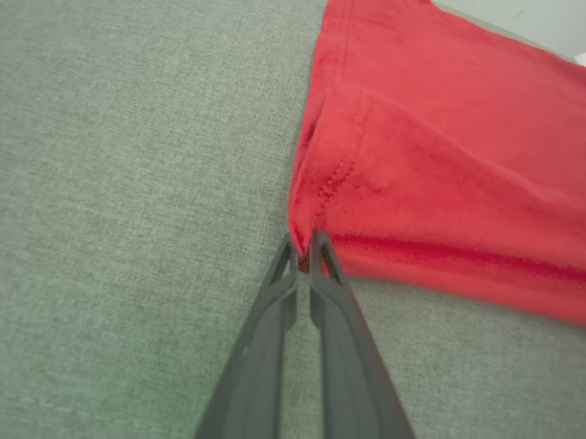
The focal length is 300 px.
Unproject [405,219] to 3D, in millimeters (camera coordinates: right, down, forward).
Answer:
(48, 0, 123)

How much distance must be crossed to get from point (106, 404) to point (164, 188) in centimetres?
7.8

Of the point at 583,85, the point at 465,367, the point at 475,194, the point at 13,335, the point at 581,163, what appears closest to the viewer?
the point at 13,335

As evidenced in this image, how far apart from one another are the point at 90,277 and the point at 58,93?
0.09 meters

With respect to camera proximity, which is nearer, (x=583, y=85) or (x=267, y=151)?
(x=267, y=151)

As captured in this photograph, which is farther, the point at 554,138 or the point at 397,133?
the point at 554,138

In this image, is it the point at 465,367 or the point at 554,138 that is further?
the point at 554,138

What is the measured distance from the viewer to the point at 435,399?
0.11 meters

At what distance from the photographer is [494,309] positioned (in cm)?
12.7

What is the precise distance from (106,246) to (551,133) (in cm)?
25.9

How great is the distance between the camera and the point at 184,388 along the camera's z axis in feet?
0.31

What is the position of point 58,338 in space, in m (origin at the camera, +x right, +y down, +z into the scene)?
(-0.076, 0.039, 0.093)

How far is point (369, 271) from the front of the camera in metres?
0.12

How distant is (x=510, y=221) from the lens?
0.14 meters

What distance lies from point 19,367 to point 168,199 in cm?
7.2

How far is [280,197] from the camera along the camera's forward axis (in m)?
0.13

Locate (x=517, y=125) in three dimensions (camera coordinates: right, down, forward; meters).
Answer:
(0.144, -0.060, 0.183)

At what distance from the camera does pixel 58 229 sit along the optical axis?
0.11m

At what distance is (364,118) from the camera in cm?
12.8

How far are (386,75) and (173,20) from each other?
0.423ft

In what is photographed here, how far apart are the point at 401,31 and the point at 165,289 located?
227mm

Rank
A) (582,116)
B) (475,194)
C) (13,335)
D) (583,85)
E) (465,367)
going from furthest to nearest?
(583,85) > (582,116) > (475,194) > (465,367) > (13,335)

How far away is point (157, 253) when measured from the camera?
110 mm
